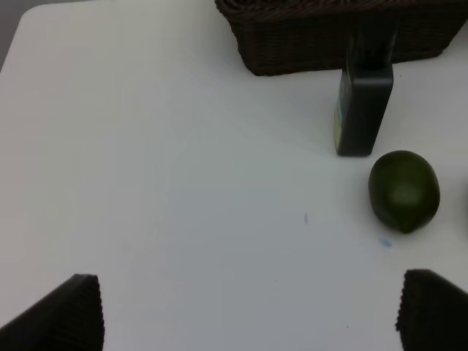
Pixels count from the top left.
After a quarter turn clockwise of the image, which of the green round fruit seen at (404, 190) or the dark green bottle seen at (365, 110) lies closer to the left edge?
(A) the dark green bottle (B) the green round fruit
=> B
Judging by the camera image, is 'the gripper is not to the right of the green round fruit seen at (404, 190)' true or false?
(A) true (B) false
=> A
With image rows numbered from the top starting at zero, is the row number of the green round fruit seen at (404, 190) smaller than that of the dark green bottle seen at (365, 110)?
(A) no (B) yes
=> A
